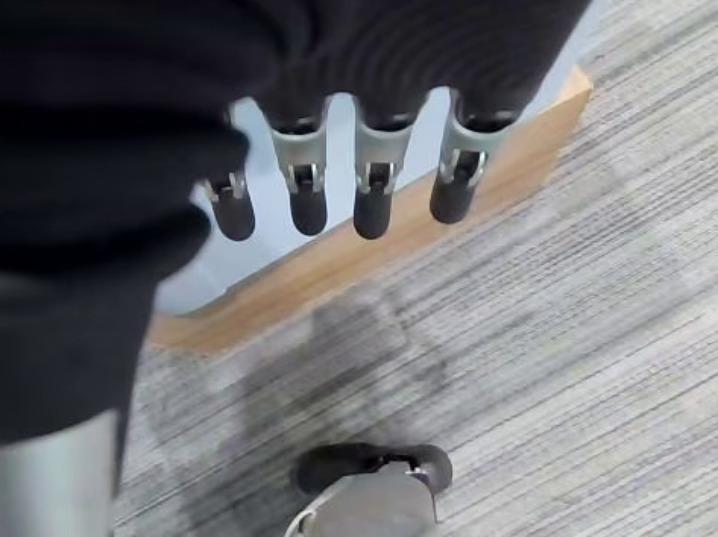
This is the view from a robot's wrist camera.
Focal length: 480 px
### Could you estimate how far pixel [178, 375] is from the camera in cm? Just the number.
58.9

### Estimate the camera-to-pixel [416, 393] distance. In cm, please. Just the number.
55.6

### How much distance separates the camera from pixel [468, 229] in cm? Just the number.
60.7

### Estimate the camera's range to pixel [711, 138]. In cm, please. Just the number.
59.5

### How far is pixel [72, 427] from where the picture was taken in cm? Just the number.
6.2

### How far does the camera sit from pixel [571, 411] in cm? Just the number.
54.1

